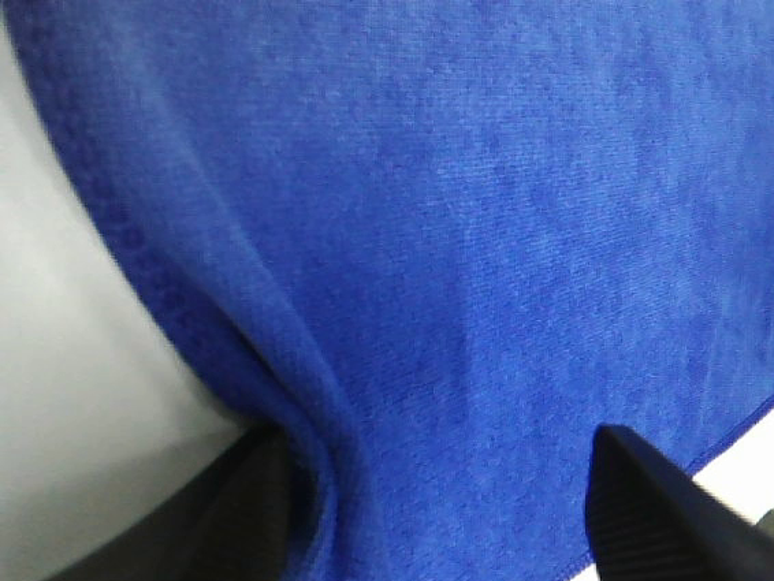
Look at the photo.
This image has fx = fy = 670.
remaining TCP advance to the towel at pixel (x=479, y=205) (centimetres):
5
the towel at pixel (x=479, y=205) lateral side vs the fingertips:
right
